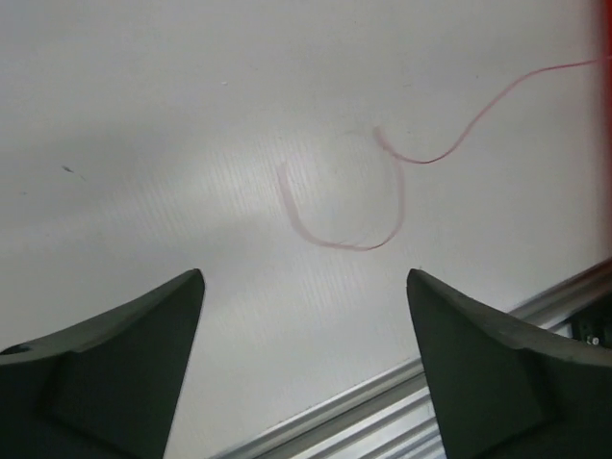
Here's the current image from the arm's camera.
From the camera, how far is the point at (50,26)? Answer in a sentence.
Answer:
Seen from the camera, the point at (50,26) lies at a depth of 26.2 cm.
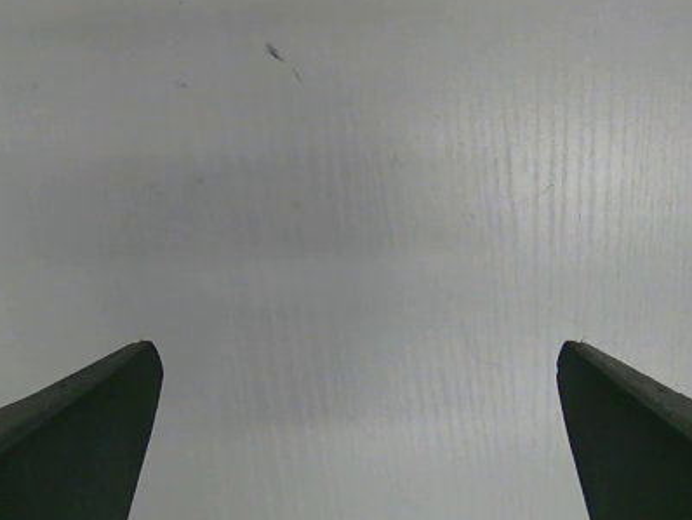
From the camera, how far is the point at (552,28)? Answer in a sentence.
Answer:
Seen from the camera, the point at (552,28) lies at a depth of 22.6 cm.
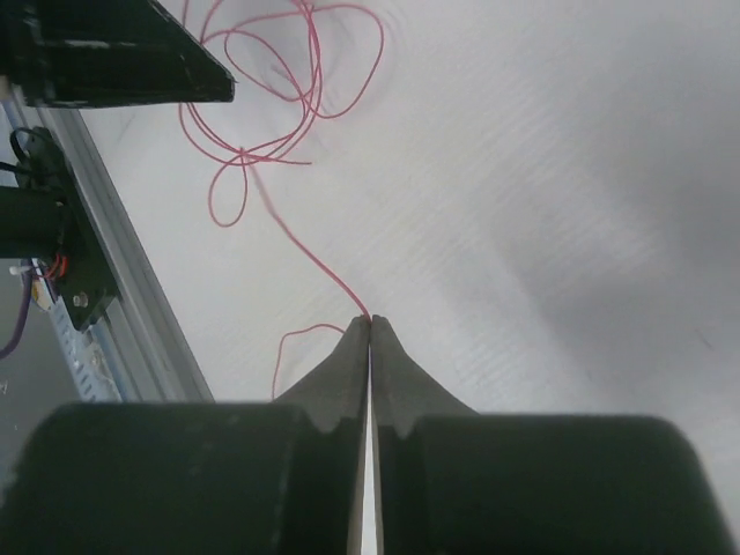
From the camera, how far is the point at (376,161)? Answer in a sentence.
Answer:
Seen from the camera, the point at (376,161) lies at a depth of 24.2 cm.
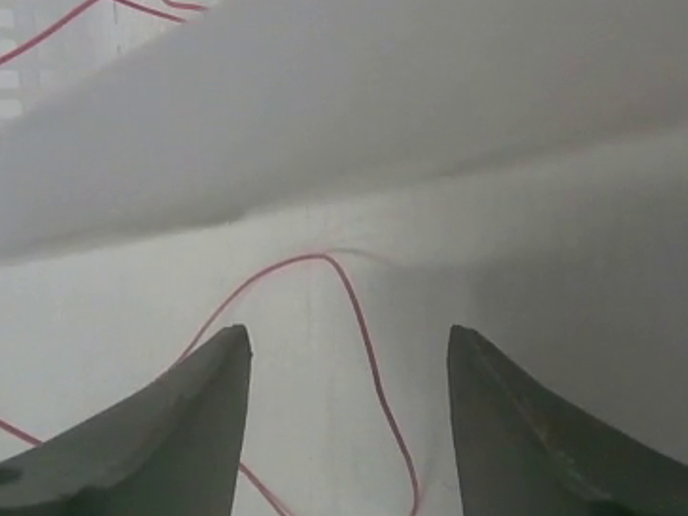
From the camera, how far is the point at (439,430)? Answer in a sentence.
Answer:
Seen from the camera, the point at (439,430) lies at a depth of 17.5 cm.
